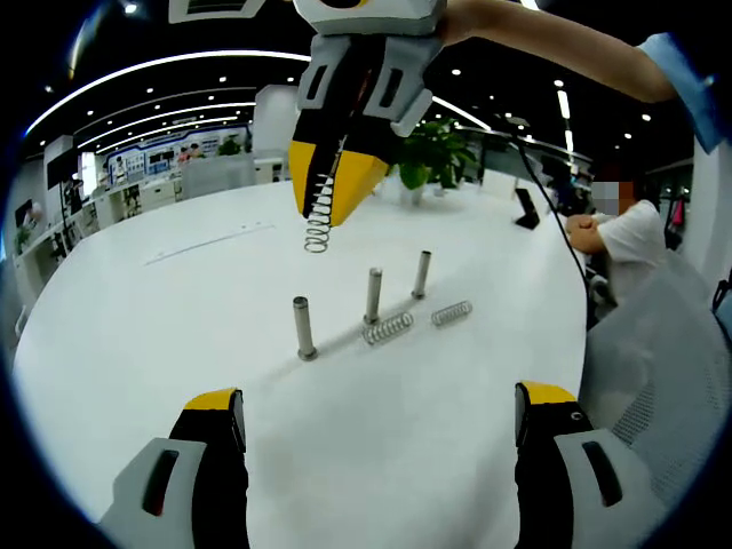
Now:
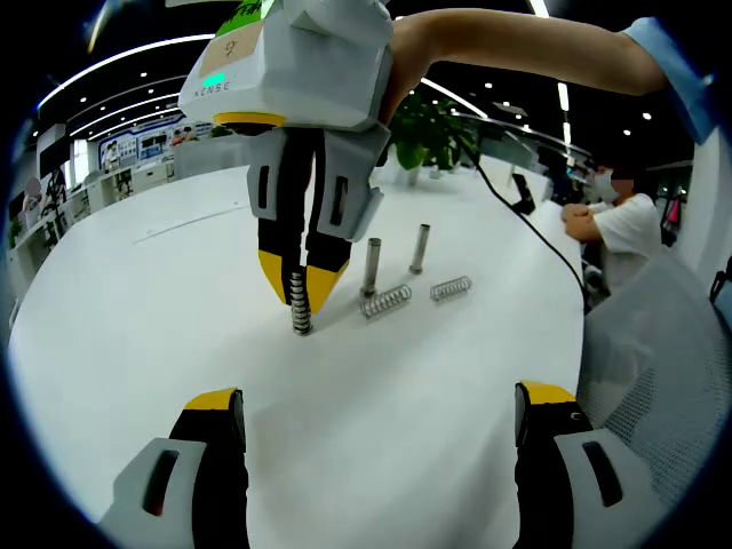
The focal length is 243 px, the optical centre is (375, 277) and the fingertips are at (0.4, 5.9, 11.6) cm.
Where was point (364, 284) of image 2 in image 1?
[367, 312]
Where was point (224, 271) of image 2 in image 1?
[232, 296]
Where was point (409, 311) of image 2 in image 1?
[411, 337]
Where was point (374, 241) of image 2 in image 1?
[376, 272]
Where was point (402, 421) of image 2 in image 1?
[402, 440]
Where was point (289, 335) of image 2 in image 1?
[295, 360]
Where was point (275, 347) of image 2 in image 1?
[280, 371]
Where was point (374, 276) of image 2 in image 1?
[377, 304]
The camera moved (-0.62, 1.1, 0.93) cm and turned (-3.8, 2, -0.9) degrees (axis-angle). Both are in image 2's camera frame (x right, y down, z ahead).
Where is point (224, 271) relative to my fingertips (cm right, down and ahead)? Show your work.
In image 1: (232, 296)
Lens distortion: too large to triangulate
Depth ≈ 24.2 cm
Right of the camera ≈ -17.5 cm
Down from the camera ≈ -0.7 cm
From the fingertips = (right, down, depth) - fingertips = (-17.5, -0.7, 24.2) - (0.4, 5.9, 11.6) = (-17.9, -6.6, 12.6) cm
Is that point where the fingertips would close? no
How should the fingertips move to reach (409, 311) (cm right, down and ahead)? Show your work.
In image 1: (411, 337)
Lens distortion: small
Without the rotation = (411, 337) rotated by (3.8, -2, 0.9) degrees = (401, 320)
Parallax in y = 320 - 311 = 9 px, too small to triangulate
Depth ≈ 22.9 cm
Right of the camera = (x - centre x) × depth / focal length = (409 - 375) × 22.9 / 243 = 3.2 cm
Down from the camera = (y - centre y) × depth / focal length = (311 - 277) × 22.9 / 243 = 3.2 cm
From the fingertips = (right, down, depth) - fingertips = (3.2, 3.2, 22.9) - (0.4, 5.9, 11.6) = (2.8, -2.7, 11.3) cm
Is that point where the fingertips would close? no
